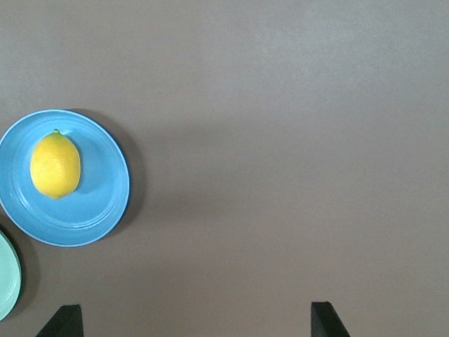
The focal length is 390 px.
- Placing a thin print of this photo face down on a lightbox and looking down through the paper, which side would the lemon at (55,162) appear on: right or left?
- right
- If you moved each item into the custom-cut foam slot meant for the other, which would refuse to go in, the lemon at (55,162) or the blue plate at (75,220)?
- the blue plate
